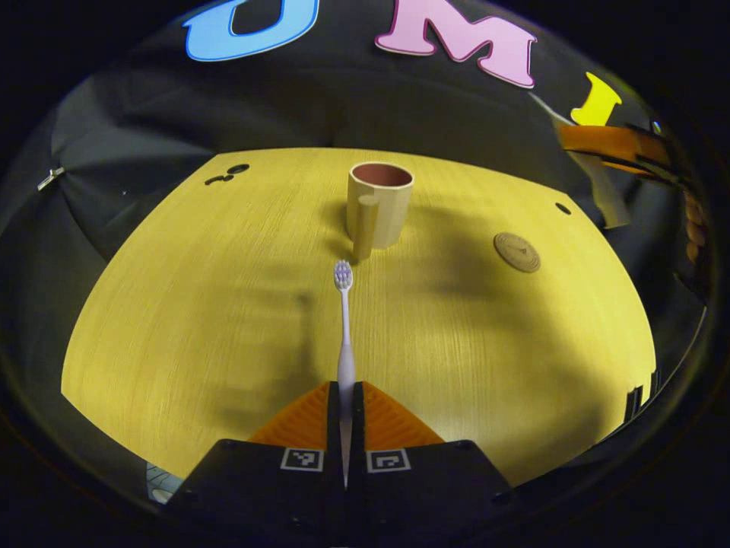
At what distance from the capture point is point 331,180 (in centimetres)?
42.0

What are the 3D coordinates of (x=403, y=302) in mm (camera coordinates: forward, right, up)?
(256, 41, -34)

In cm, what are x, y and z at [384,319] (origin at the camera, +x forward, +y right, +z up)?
(24.0, 2.0, -5.1)

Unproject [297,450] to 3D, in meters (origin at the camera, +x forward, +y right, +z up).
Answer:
(0.060, -0.022, -0.069)

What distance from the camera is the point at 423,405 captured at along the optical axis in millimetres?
183

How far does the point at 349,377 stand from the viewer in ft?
0.43

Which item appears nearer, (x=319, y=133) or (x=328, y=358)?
(x=328, y=358)

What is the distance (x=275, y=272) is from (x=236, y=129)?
1.576 ft

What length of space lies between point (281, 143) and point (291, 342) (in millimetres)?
546

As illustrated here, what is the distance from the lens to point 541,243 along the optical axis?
0.36 meters

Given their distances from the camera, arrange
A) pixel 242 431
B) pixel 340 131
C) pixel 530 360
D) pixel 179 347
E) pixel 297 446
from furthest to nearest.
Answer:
pixel 340 131 → pixel 530 360 → pixel 179 347 → pixel 242 431 → pixel 297 446

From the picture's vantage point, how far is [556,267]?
12.75 inches

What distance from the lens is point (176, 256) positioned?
264 millimetres

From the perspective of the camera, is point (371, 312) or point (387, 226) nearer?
point (371, 312)

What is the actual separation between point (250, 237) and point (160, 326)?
6.97 inches

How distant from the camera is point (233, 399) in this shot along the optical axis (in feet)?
0.54

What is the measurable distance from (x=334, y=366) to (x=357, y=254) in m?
0.14

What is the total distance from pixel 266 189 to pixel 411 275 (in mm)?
306

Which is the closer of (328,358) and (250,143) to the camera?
(328,358)

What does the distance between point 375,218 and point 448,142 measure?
0.43m

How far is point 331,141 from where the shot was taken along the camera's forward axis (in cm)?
50.4

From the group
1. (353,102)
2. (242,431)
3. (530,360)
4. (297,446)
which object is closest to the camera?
(297,446)

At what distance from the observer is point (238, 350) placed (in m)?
0.20
